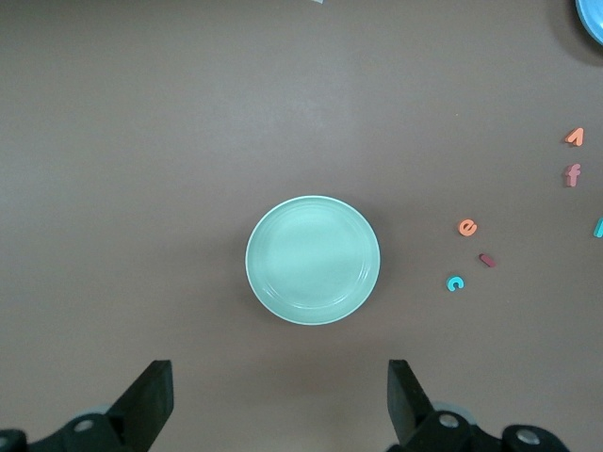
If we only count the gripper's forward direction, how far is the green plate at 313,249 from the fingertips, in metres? 0.393 metres
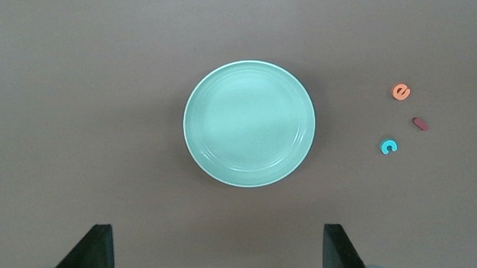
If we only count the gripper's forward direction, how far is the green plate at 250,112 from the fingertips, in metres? 0.390 metres
